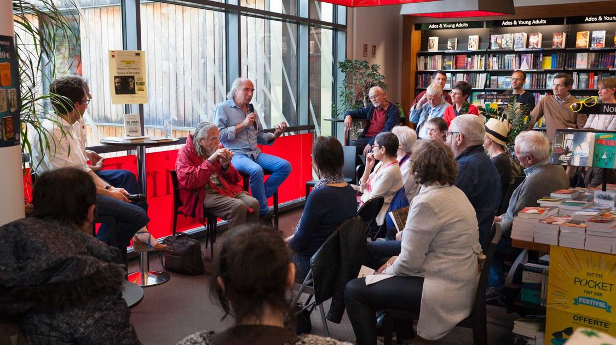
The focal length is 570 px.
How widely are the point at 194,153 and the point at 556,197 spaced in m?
2.90

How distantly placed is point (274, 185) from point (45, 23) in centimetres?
346

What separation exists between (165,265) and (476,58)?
7.34 metres

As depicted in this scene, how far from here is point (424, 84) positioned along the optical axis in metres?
10.6

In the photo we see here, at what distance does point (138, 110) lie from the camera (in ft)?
17.7

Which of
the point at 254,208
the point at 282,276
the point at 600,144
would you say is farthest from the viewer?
the point at 254,208

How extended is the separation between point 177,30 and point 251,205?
2.15 meters

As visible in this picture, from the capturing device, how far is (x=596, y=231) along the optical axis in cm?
290

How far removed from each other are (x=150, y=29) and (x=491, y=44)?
6536 mm

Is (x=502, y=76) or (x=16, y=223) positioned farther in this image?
(x=502, y=76)

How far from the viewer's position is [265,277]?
146cm

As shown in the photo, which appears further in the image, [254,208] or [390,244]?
[254,208]

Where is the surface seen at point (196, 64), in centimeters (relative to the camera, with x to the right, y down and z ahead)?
(-123, -119, 630)

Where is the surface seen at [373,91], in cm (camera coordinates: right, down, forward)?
(86, -106, 750)

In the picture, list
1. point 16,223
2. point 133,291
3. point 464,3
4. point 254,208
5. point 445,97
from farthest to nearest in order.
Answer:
point 445,97, point 464,3, point 254,208, point 133,291, point 16,223

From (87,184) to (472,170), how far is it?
7.69 ft

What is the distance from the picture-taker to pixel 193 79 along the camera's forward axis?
20.5ft

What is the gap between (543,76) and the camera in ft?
31.7

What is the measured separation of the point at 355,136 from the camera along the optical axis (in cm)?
827

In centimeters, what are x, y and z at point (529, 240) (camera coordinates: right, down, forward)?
(122, 37, 313)

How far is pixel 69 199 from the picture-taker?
2.08m

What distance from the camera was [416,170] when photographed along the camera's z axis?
9.65ft

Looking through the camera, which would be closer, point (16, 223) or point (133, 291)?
point (16, 223)
